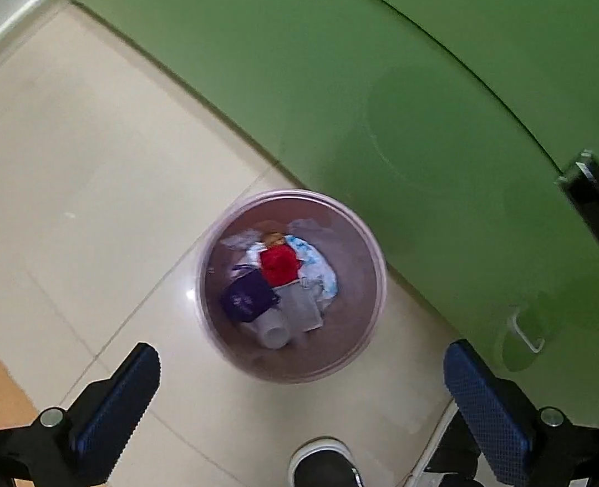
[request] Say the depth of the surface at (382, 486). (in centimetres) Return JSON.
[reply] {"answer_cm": 51.9}
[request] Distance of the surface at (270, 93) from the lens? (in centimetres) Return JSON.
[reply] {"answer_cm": 37.4}
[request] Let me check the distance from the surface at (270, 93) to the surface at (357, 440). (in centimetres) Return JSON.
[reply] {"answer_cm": 56.3}
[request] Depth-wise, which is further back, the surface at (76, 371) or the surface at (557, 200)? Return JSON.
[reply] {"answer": "surface at (76, 371)"}
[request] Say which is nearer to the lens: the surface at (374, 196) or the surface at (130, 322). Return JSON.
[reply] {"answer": "surface at (374, 196)"}
